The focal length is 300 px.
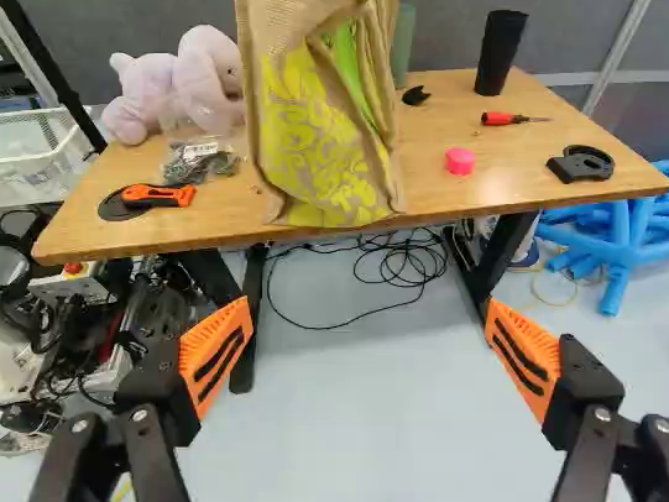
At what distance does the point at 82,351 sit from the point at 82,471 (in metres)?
0.77

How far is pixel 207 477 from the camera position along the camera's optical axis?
85.3 centimetres

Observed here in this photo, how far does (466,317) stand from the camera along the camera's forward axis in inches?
43.24

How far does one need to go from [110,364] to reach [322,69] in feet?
2.33

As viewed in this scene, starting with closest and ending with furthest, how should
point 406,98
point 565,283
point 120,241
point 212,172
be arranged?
1. point 120,241
2. point 212,172
3. point 406,98
4. point 565,283

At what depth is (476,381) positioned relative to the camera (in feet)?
3.10

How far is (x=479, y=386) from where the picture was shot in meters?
0.94

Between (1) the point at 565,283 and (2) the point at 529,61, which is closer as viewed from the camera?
(2) the point at 529,61

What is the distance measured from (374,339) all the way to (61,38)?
1283 millimetres

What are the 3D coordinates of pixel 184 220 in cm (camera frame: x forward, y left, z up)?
(48.9, 23.3, 4.8)

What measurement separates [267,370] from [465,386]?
2.180 feet

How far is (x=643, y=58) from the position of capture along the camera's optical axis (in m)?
0.98

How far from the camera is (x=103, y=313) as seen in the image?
2.431 ft

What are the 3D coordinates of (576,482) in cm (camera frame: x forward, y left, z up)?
(7.8, -7.0, -6.8)

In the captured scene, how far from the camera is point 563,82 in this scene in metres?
1.03

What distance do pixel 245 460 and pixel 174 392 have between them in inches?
37.12

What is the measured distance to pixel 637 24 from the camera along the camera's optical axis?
88.9 cm

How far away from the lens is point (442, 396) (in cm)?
93.0

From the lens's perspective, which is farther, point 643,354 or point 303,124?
point 643,354

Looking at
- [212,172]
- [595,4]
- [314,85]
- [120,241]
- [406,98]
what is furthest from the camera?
[595,4]

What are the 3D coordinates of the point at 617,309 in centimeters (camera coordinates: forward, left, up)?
(103.0, -110.6, -23.2)

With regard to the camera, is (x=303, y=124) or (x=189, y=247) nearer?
(x=303, y=124)

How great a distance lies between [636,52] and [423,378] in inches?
57.93
